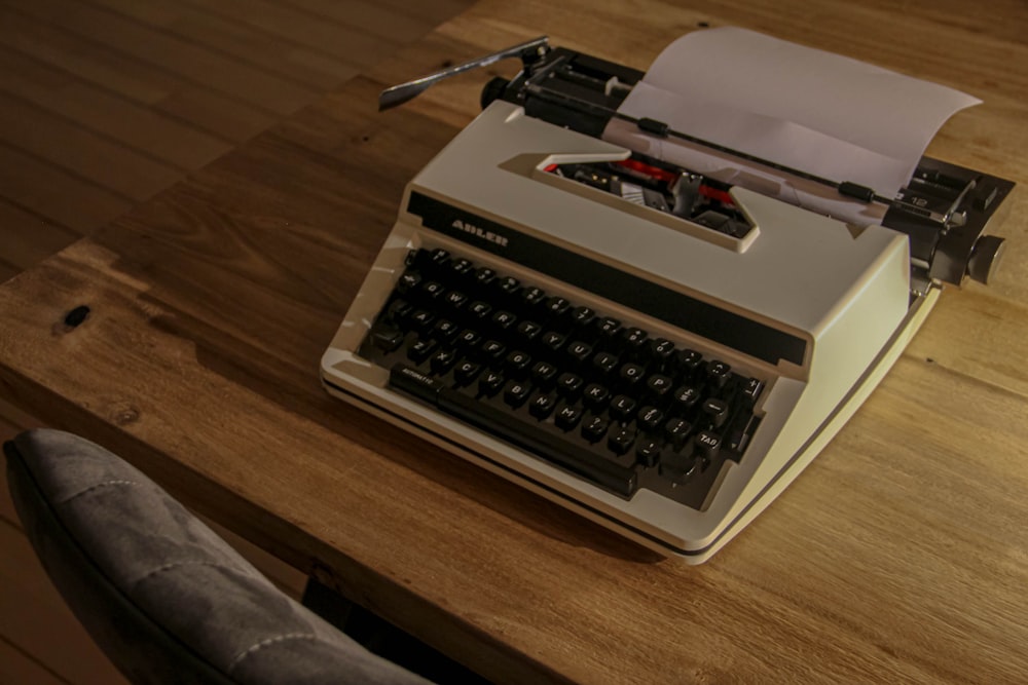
How far is the typewriter from where the picture was taken? Answer in mm.
1044 mm

Guess how far the typewriter keyboard is from the lens. Answer in mm.
1023 mm

Compute the norm of the vector from the white typewriter body at column 691, row 265 to the typewriter keyboard at column 562, row 379. Answer in mm.
108 mm

So how far away from us is the spot at column 745, row 366 in this picture? Answer in mm.
1015 mm

Is the white typewriter body less than 400 mm away from where the picture was taken? True or false?
false

Find out if the metal lever is farther than 600 mm from the camera
True or false?
true

How far off is the spot at column 533, row 574 from whoever took this picture? Answer in mm.
959 mm

Which would the camera see as farther away: the spot at column 844, row 481 or the spot at column 349, row 184?
the spot at column 349, row 184

